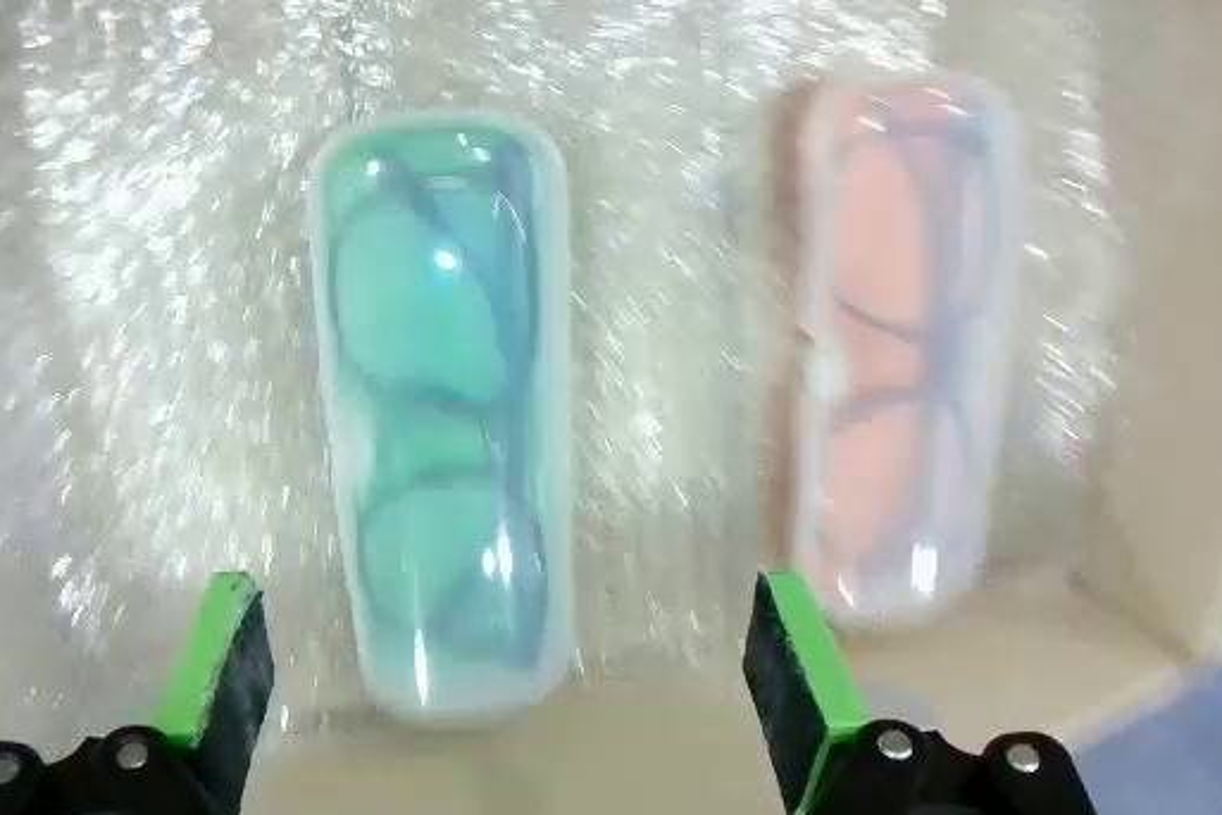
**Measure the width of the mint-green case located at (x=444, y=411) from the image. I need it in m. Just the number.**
0.063

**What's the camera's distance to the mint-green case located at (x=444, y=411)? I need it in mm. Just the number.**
201

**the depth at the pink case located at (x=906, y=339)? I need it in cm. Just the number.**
21.8

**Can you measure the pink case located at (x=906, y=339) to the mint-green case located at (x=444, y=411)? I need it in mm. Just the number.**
122

